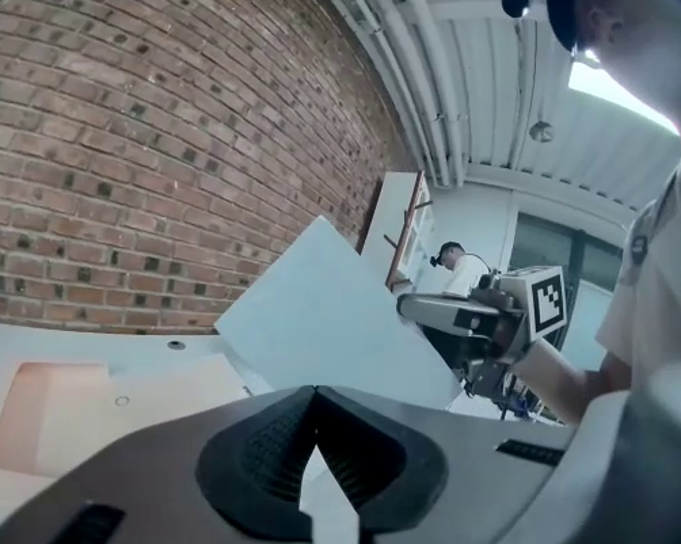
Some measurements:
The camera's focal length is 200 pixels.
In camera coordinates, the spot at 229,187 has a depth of 628 millimeters.
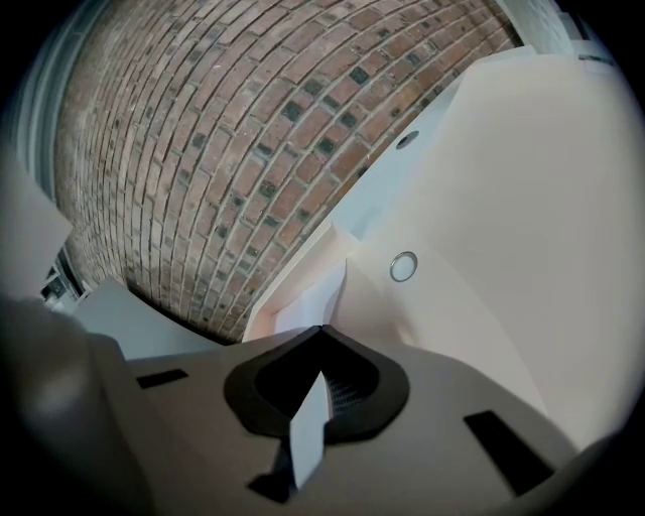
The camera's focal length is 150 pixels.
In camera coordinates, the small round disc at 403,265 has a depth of 127 millimeters.
